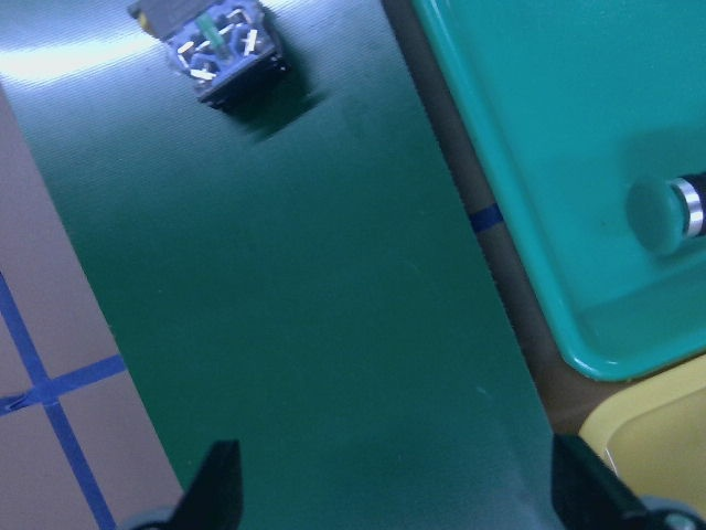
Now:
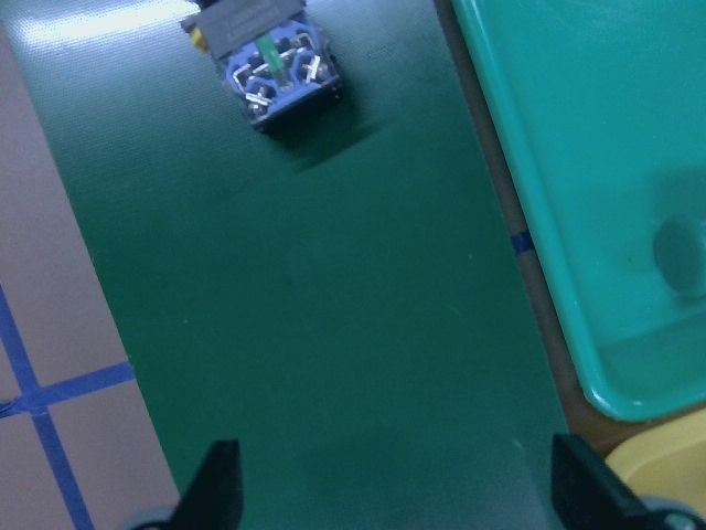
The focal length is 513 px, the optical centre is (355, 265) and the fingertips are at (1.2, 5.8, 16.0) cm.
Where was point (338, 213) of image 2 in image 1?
[295, 181]
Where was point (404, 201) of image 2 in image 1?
[356, 166]
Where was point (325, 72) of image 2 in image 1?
[263, 44]
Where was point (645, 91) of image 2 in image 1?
[608, 57]
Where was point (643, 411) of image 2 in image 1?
[623, 370]
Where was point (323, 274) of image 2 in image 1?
[286, 243]
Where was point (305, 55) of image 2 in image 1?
[242, 30]
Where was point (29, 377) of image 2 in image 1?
[39, 369]
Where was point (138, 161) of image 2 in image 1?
[105, 146]
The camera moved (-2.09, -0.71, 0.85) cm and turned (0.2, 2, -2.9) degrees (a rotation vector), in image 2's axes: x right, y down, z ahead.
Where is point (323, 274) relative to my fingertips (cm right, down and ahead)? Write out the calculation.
Same point in image 1: (286, 243)
Lens distortion: small
Corrected for the turn = (286, 243) rotated by (-0.2, -2, 2.9) degrees = (269, 241)
Parallax in x = 269 − 323 = -54 px
Pixels from centre = 269 − 355 = -86 px
Depth = (focal length × move right − pixels from centre × move ahead) / parallax = (513 × (-2.09) − (-86) × 0.85) / (-54) = (-1072.17 − (-73.1)) / (-54) = -999.07 / (-54) = 18.5 cm
Right of the camera = (x − centre x) × depth / focal length = (323 − 355) × 18.5 / 513 = -1.2 cm
Down from the camera = (y − centre y) × depth / focal length = (274 − 265) × 18.5 / 513 = 0.3 cm
From the fingertips = (right, down, depth) − fingertips = (-1.2, 0.3, 18.5) − (1.2, 5.8, 16.0) = (-2.4, -5.5, 2.5) cm
Between the fingers? no
